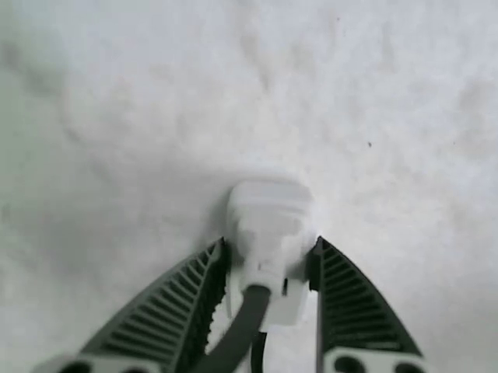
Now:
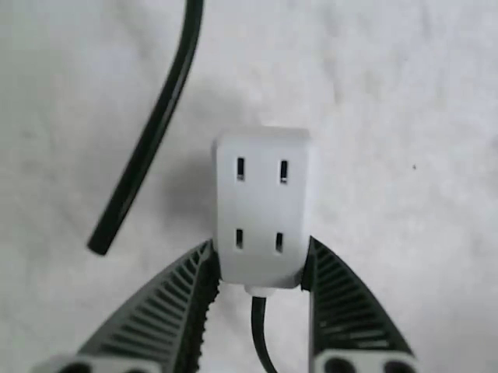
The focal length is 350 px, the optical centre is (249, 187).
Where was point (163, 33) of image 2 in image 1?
[43, 41]
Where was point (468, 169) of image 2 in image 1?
[449, 132]
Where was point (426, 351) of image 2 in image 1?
[426, 342]
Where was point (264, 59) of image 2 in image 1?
[168, 47]
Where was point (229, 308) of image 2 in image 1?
hidden
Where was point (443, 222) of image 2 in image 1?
[425, 201]
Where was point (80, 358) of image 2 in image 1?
on the gripper
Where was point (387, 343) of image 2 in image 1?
on the gripper
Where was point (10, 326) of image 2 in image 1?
out of view
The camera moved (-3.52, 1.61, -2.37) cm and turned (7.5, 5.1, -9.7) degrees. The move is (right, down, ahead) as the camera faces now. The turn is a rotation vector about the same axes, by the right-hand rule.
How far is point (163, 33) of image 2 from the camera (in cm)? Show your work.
Same point in image 1: (43, 41)
Lens distortion: small
Corrected for the turn = (43, 41) rotated by (-7.5, -5.1, 9.7) degrees = (36, 51)
Parallax in x = 36 - 163 = -127 px
Pixels from centre = 36 - 249 = -213 px
Depth = (focal length * move right - pixels from centre * move ahead) / parallax = (350 * (-3.52) - (-213) * (-2.37)) / (-127) = (-1232 - 504.81) / (-127) = -1736.81 / (-127) = 13.7 cm
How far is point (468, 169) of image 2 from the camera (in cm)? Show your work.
Same point in image 1: (449, 132)
Lens distortion: small
Corrected for the turn = (449, 132) rotated by (-7.5, -5.1, 9.7) degrees = (411, 210)
Parallax in x = 411 - 468 = -57 px
Pixels from centre = 411 - 249 = 162 px
Depth = (focal length * move right - pixels from centre * move ahead) / parallax = (350 * (-3.52) - 162 * (-2.37)) / (-57) = (-1232 - (-383.94)) / (-57) = -848.06 / (-57) = 14.9 cm
